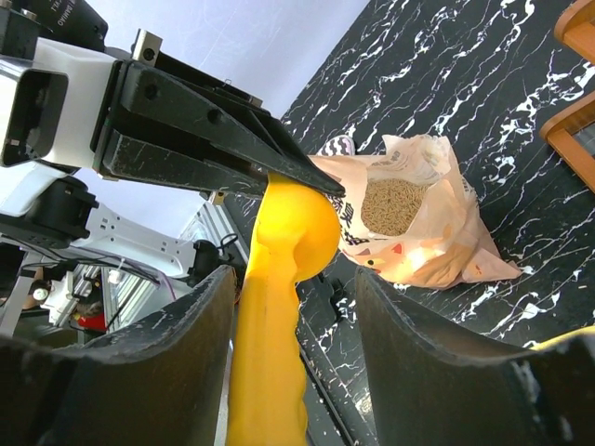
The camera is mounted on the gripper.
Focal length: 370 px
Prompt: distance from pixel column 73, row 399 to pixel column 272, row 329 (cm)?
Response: Straight line: 8.3cm.

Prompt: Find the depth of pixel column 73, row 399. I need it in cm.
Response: 4.4cm from the camera.

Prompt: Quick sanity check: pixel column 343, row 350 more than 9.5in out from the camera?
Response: Yep.

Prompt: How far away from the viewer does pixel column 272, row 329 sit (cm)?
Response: 12.3cm from the camera.

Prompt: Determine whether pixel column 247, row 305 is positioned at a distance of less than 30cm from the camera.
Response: Yep.

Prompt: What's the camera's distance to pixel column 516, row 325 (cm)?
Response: Close to 41.5cm.

